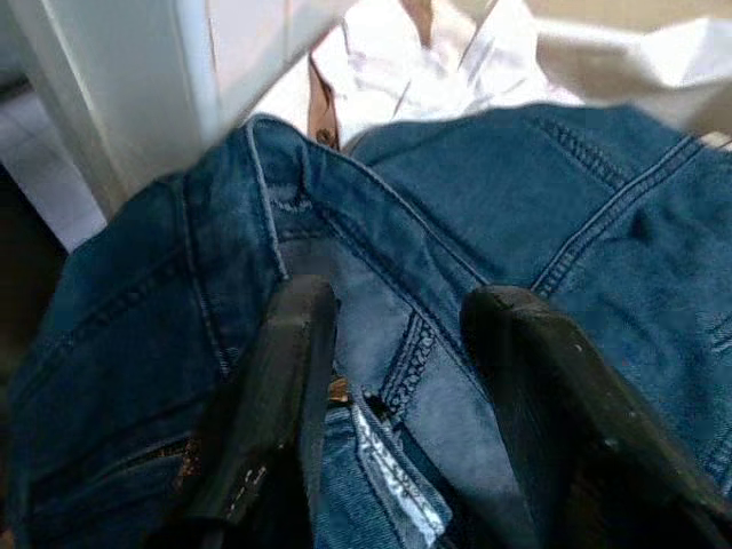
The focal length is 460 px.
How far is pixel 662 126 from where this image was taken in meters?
0.206

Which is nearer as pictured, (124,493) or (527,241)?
(124,493)

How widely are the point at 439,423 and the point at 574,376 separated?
0.089m

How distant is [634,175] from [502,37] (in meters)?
0.082

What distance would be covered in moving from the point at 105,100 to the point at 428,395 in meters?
0.253

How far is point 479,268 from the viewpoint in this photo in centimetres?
16.8

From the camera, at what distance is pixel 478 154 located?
194 mm

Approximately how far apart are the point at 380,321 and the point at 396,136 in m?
0.085

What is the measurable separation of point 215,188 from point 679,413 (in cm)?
16.3

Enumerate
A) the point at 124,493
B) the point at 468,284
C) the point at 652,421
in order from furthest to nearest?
the point at 468,284 > the point at 124,493 > the point at 652,421

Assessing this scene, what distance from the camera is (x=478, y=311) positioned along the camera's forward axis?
0.094m

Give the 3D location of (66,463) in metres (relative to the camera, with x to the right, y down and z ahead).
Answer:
(-0.083, 0.055, 0.129)

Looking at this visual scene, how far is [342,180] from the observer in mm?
172

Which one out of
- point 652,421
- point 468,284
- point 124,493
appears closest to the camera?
point 652,421

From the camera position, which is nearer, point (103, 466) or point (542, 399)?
point (542, 399)

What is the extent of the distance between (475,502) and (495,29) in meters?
0.188

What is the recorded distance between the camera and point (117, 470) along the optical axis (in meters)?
0.127

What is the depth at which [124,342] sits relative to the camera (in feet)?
0.469

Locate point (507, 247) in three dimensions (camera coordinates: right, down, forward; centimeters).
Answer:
(5.3, -0.8, 17.1)

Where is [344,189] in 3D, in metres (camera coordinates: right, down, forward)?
(-0.007, -0.030, 0.172)

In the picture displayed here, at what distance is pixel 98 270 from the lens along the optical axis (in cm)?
15.1

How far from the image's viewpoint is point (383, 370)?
0.152 metres
